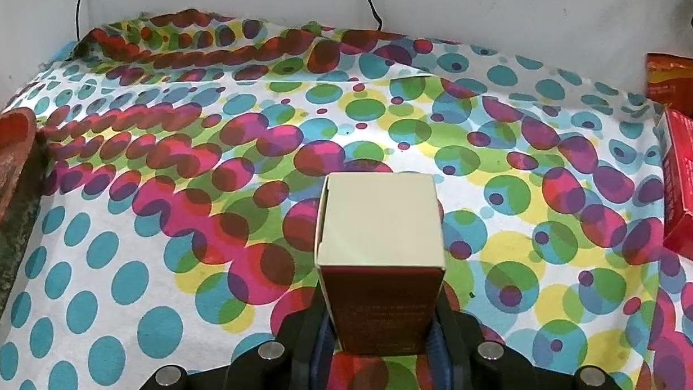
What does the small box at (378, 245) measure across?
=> Approximately 2.7 cm
